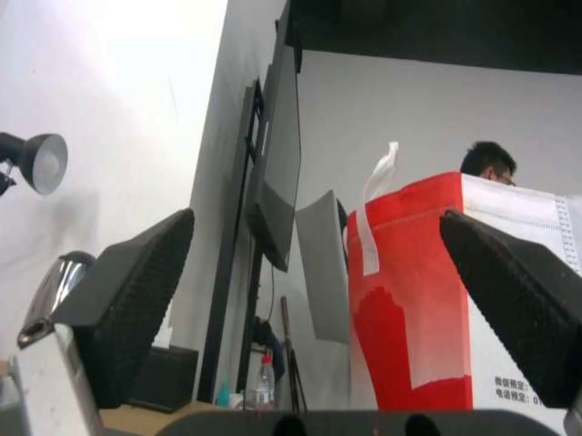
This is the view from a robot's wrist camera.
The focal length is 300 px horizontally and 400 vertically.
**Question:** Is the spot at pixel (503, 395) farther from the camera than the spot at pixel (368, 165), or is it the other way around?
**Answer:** The spot at pixel (368, 165).

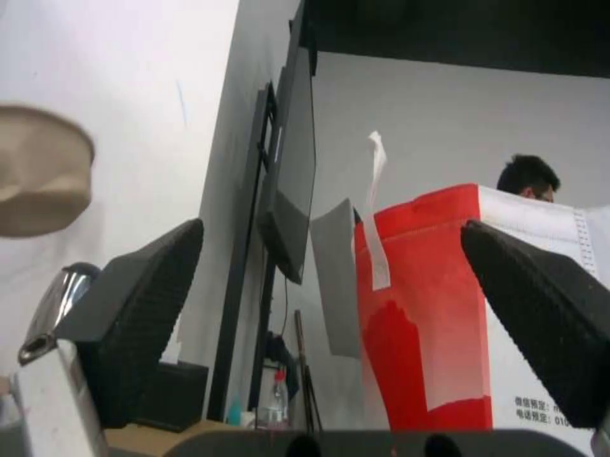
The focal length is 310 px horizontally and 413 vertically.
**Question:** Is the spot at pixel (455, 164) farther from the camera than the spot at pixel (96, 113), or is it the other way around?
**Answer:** The spot at pixel (455, 164).

